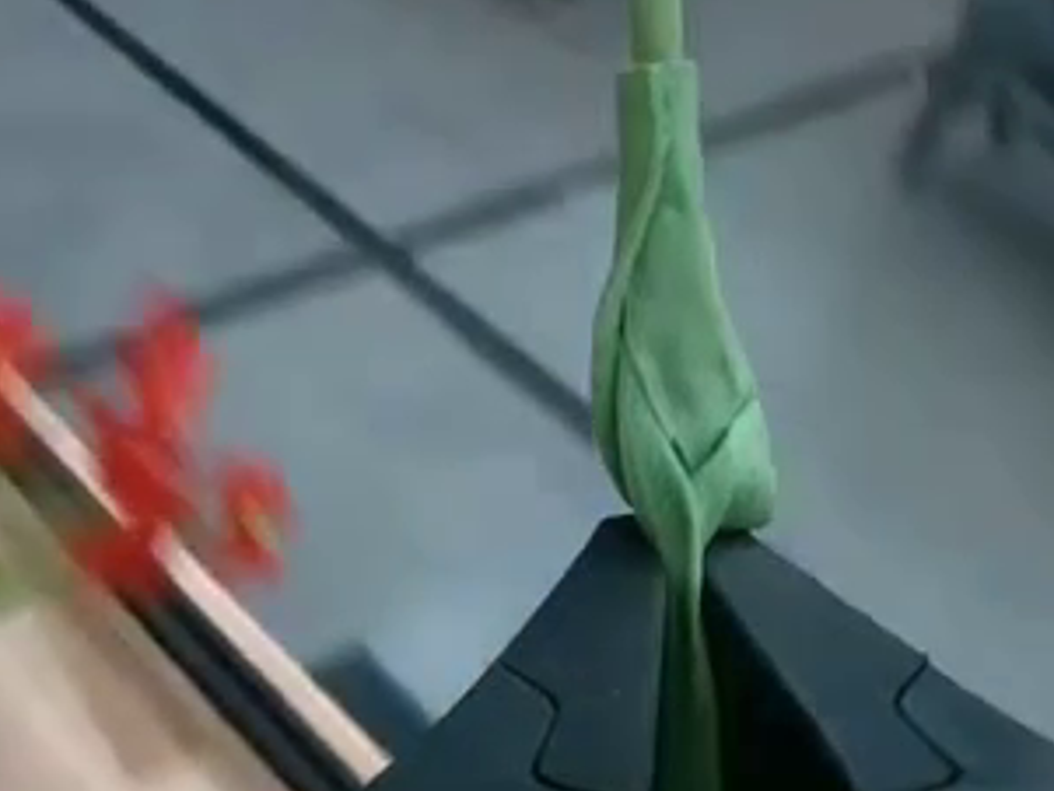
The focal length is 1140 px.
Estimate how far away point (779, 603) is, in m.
0.09
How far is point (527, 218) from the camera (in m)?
2.40
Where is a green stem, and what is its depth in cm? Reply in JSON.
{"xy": [674, 432], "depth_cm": 10.1}
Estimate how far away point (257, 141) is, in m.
2.41
